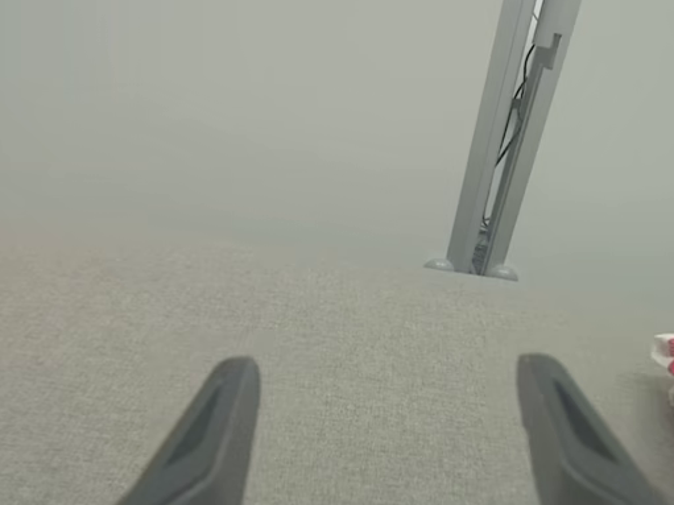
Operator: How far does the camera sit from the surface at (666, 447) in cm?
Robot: 27
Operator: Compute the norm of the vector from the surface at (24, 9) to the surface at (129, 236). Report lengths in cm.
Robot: 39
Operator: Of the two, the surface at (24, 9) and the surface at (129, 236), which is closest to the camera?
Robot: surface at (129, 236)
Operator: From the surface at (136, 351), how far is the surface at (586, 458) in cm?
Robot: 26
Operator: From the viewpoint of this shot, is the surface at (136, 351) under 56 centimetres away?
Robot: Yes.
